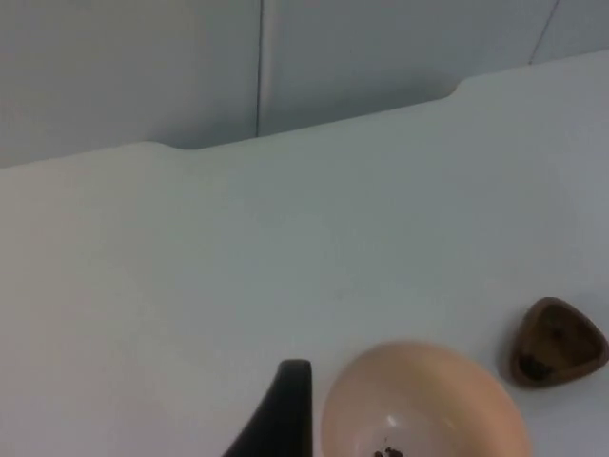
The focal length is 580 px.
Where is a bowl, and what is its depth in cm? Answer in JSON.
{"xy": [411, 399], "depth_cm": 47.3}
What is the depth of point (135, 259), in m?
0.549
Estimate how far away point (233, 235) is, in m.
0.579
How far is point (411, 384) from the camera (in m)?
0.464
